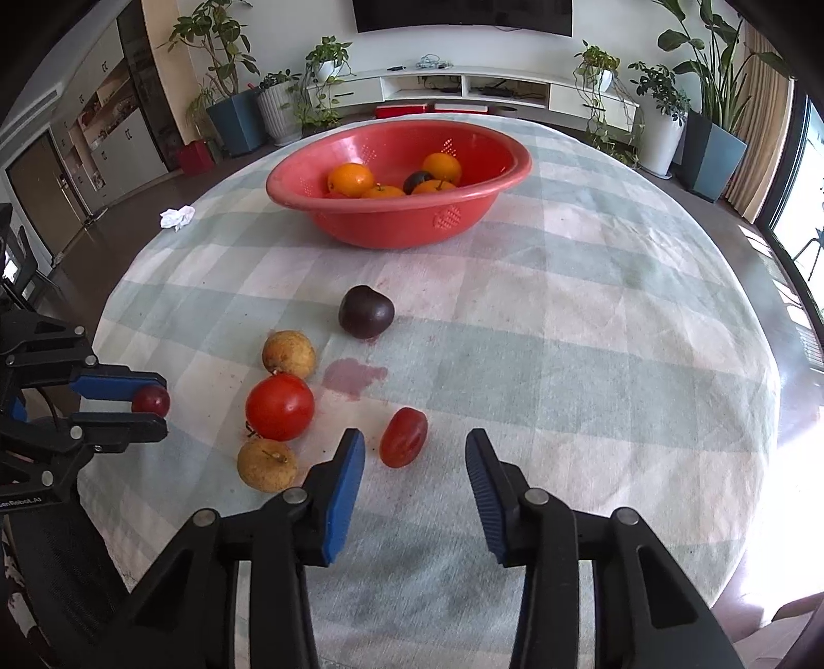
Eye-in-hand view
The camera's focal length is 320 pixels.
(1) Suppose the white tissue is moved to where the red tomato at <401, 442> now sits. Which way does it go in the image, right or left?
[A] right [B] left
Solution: A
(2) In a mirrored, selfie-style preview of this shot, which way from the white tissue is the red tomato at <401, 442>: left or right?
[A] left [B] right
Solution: A
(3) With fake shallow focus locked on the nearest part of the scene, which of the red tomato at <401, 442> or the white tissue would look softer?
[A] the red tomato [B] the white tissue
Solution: B
